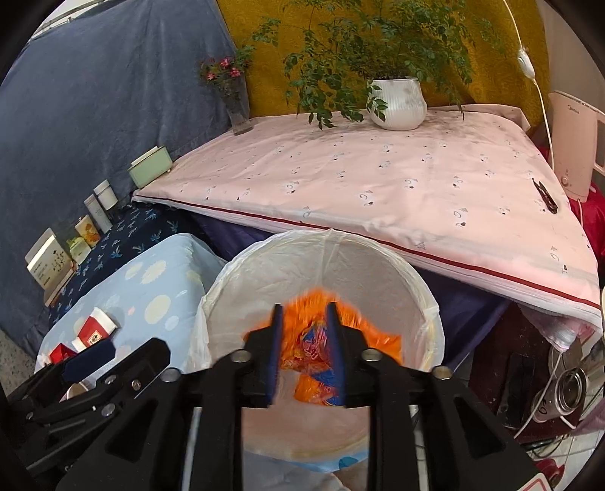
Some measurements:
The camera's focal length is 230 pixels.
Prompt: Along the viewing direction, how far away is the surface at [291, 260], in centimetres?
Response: 31.4 centimetres.

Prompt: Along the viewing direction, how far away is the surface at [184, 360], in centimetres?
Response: 21.8 centimetres.

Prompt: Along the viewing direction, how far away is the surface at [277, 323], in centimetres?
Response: 10.3 centimetres.

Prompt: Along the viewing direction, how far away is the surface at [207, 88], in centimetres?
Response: 89.1 centimetres.

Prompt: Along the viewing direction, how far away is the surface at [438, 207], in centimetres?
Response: 24.8 centimetres.

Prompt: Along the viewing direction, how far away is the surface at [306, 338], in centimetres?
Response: 13.6 centimetres.

